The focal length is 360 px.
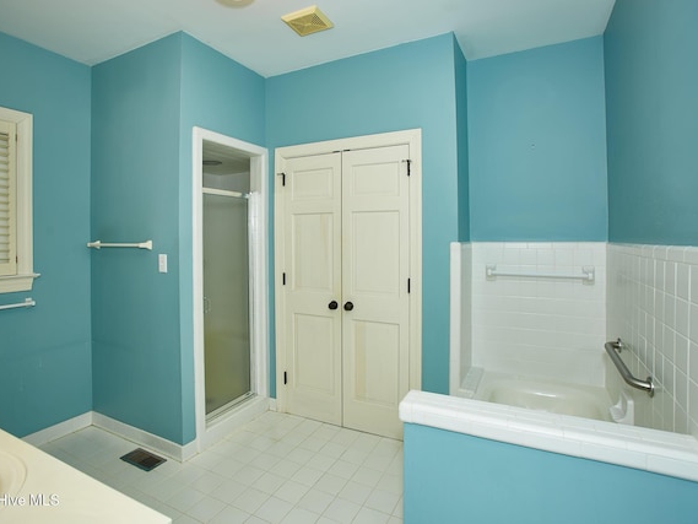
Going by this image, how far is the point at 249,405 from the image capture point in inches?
109

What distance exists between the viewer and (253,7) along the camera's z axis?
2.02 meters

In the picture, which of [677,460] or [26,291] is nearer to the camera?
[677,460]

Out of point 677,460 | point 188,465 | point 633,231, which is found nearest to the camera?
point 677,460

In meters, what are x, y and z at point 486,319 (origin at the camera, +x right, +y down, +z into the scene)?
(0.99, 0.42, 2.65)

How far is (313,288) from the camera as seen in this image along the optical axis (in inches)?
109

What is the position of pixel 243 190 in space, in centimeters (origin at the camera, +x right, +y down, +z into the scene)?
(-115, -77, 392)

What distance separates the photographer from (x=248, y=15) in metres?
2.09

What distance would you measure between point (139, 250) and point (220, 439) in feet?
4.61

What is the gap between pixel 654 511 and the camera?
999 mm

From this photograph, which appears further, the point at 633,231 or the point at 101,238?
the point at 101,238

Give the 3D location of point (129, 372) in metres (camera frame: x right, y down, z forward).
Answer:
(-1.53, 0.77, 2.48)

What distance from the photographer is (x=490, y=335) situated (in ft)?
8.68

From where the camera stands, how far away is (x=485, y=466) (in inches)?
46.3

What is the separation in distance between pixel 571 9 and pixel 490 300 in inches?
71.3

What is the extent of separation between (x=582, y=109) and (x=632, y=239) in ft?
3.52

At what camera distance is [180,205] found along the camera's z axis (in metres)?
2.23

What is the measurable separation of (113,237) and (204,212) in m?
0.67

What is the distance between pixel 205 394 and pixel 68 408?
993mm

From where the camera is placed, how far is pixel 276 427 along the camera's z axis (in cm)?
266

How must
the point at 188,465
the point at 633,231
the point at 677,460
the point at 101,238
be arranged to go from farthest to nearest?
the point at 101,238 → the point at 188,465 → the point at 633,231 → the point at 677,460

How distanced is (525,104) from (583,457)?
227 centimetres

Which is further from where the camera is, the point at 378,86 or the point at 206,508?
the point at 378,86
